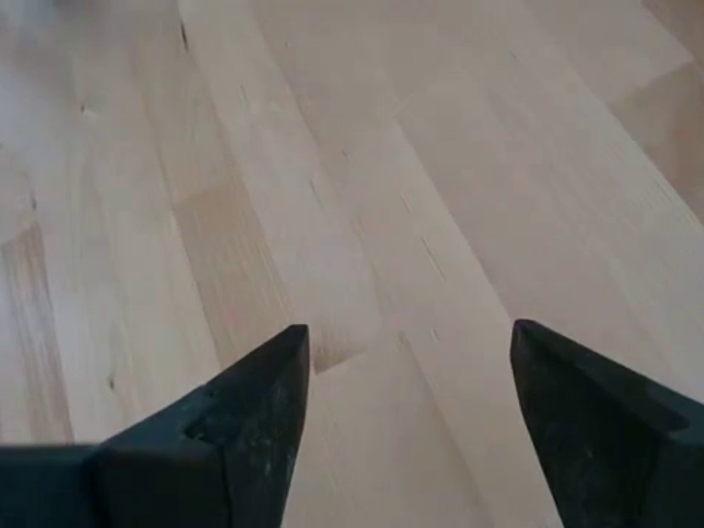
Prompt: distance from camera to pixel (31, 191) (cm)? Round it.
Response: About 33 cm

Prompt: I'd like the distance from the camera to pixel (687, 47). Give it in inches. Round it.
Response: About 9 in

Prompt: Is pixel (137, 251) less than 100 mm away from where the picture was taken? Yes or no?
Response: No

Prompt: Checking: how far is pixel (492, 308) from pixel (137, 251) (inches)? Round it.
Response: About 8 in

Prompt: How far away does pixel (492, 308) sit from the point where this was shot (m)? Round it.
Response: About 0.22 m

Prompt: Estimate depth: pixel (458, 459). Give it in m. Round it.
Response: About 0.20 m

